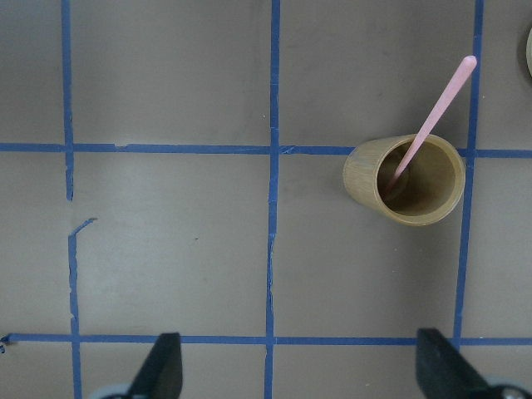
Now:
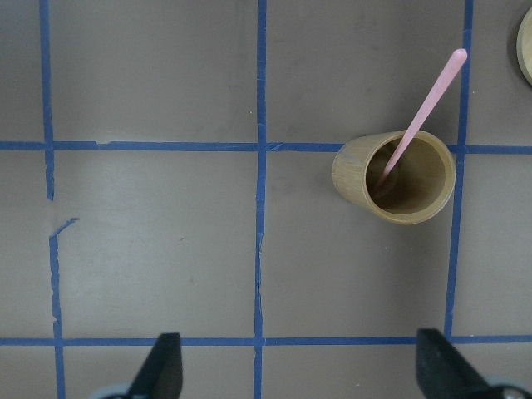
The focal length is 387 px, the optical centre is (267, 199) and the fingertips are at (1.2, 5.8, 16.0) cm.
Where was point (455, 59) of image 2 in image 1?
[464, 65]
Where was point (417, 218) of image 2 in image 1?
[427, 219]
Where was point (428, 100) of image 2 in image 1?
[439, 105]
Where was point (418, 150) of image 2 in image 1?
[428, 154]
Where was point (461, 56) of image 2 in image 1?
[471, 62]
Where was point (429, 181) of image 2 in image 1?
[439, 184]
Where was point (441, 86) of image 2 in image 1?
[451, 91]
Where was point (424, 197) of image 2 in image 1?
[434, 199]
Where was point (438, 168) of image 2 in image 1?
[448, 171]
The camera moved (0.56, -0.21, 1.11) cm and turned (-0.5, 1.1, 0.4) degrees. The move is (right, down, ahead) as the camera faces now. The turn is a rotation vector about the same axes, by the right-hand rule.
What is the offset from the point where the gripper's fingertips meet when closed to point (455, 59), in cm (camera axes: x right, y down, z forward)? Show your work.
Match in image 1: (464, 65)
Lens distortion: small
With the camera's turn undone = (464, 65) rotated by (0.5, -1.1, -0.4) degrees = (454, 61)
Disparity in y = 61 - 59 = 2 px, too small to triangulate
Depth: about 24.2 cm
Right of the camera = (x - centre x) * depth / focal length = (455 - 267) * 24.2 / 387 = 11.8 cm
Down from the camera = (y - centre y) * depth / focal length = (59 - 199) * 24.2 / 387 = -8.8 cm
From the fingertips = (right, down, depth) - fingertips = (11.8, -8.8, 24.2) - (1.2, 5.8, 16.0) = (10.6, -14.6, 8.2) cm
Between the fingers? no
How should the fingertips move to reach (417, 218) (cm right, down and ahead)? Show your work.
Match in image 1: (427, 219)
Lens distortion: small
With the camera's turn undone = (427, 219) rotated by (0.5, -1.1, -0.4) degrees = (418, 214)
Disparity in y = 214 - 218 = -4 px, too small to triangulate
Depth: about 34.1 cm
Right of the camera = (x - centre x) * depth / focal length = (417 - 267) * 34.1 / 387 = 13.2 cm
Down from the camera = (y - centre y) * depth / focal length = (218 - 199) * 34.1 / 387 = 1.7 cm
From the fingertips = (right, down, depth) - fingertips = (13.2, 1.7, 34.1) - (1.2, 5.8, 16.0) = (12.0, -4.1, 18.1) cm
Between the fingers? no
